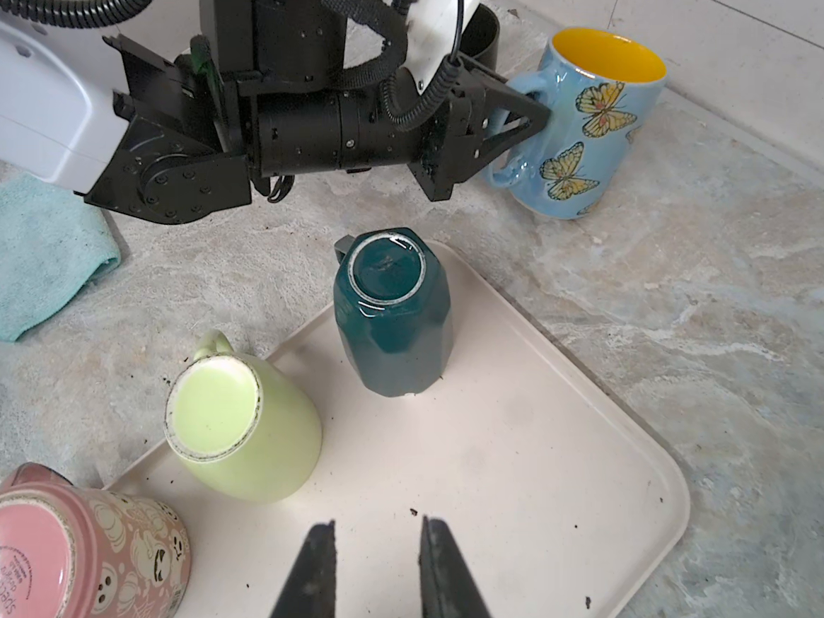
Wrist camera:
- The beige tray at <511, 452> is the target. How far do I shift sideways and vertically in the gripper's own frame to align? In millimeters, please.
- Right: 98 mm, then down: 166 mm.
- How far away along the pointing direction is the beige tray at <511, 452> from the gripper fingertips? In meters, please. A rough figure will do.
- Approximately 0.19 m.
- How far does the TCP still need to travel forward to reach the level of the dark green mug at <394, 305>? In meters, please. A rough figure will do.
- Approximately 0.18 m.
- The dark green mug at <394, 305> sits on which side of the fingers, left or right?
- Right.
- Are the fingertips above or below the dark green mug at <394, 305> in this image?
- Below.
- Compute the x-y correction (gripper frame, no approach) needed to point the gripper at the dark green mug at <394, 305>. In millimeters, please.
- Right: 13 mm, then down: 49 mm.
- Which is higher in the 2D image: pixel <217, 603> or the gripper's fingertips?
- The gripper's fingertips.
